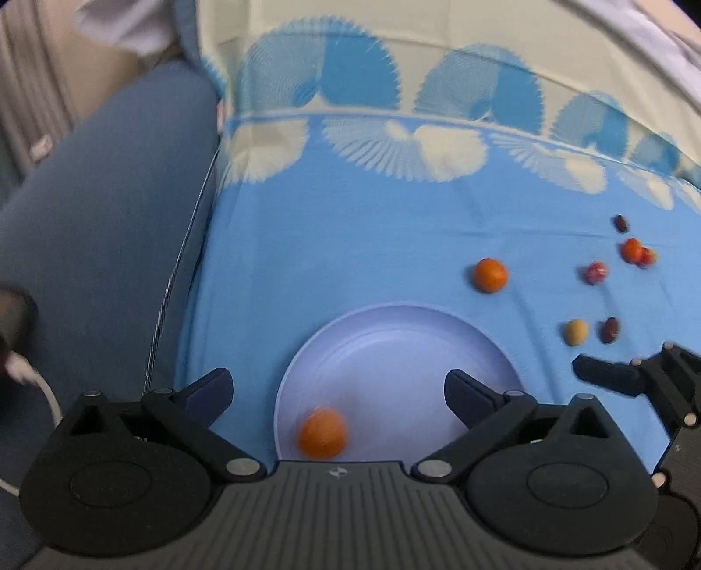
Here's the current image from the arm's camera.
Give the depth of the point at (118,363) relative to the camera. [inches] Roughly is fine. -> 7 in
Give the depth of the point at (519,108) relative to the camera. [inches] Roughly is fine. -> 19 in
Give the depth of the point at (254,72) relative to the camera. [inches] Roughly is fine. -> 16 in
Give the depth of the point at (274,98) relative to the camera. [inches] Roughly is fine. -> 17 in
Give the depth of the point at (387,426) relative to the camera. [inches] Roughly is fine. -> 9 in
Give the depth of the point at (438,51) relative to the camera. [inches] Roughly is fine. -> 16 in
